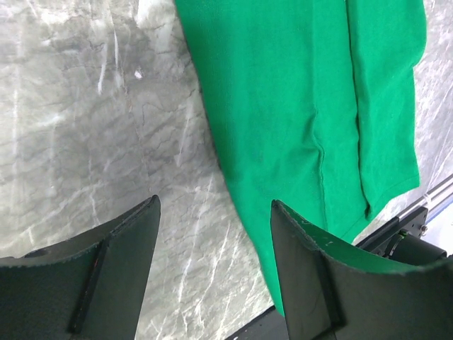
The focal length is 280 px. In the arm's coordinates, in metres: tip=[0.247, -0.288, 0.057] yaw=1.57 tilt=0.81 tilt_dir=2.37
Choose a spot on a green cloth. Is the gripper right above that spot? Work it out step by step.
Green cloth: pixel (307, 81)
Where the gripper would land: (177, 179)
Gap right in the picture ≈ 0.109 m
Gap up in the picture ≈ 0.063 m
Picture right, in the arm's axes = (cos(yaw), sin(yaw)) = (cos(1.57), sin(1.57)) = (0.001, 1.000)
Picture up, in the arm's axes = (-sin(yaw), cos(yaw)) = (-1.000, 0.001)
Move = gap right × picture right + gap up × picture up = 0.109 × (0.001, 1.000) + 0.063 × (-1.000, 0.001) = (-0.063, 0.109) m
New position = tip + move = (0.247, -0.288) + (-0.063, 0.109) = (0.184, -0.179) m
Distance to move = √((-0.063)² + 0.109²) = 0.126 m
Lined up (within 0.02 m)? 0.126 ≥ 0.02, so no
